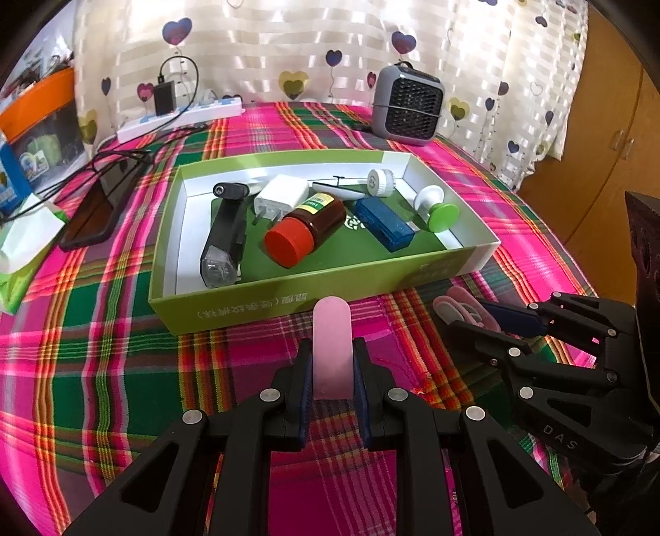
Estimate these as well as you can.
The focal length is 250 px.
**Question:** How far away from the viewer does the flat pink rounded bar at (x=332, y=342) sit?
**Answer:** Roughly 107mm.

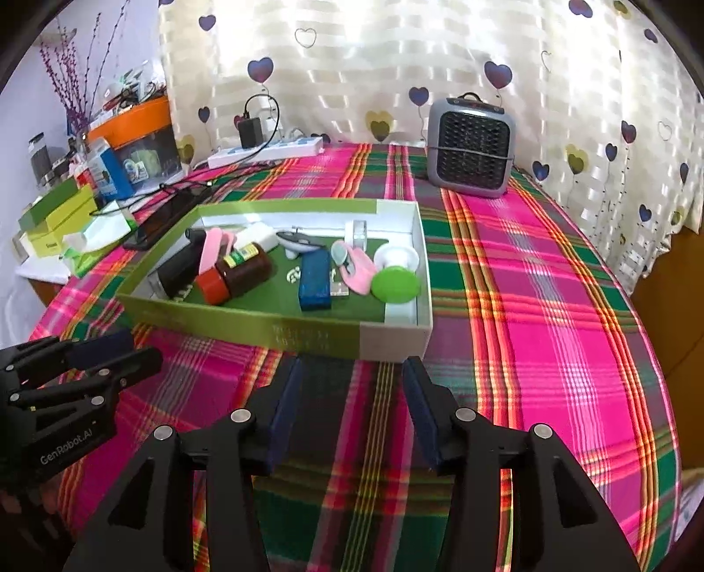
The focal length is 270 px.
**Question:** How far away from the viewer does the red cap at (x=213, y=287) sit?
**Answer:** Roughly 179mm.

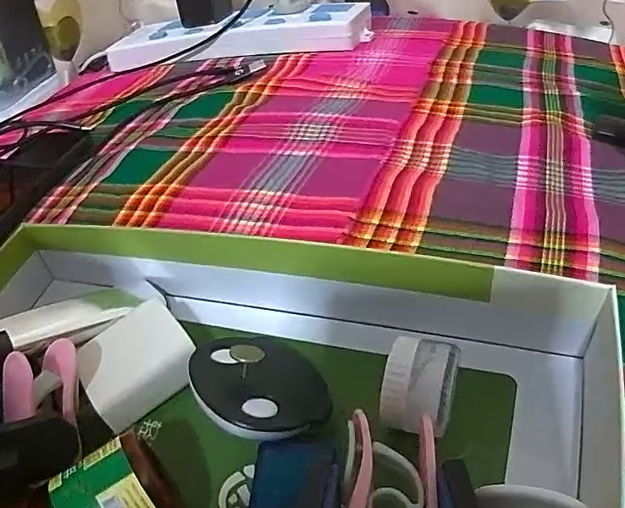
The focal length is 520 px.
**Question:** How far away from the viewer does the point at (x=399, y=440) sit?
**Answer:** Roughly 142mm.

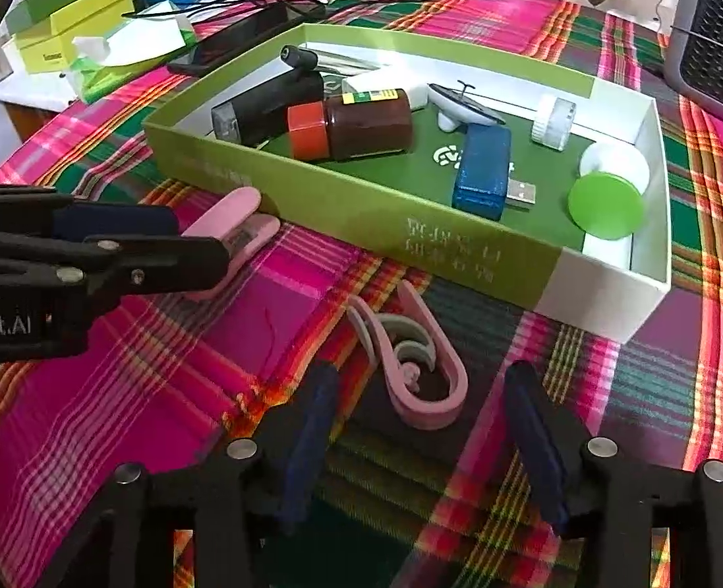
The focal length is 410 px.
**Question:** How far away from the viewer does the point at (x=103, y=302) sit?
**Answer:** Roughly 89mm.

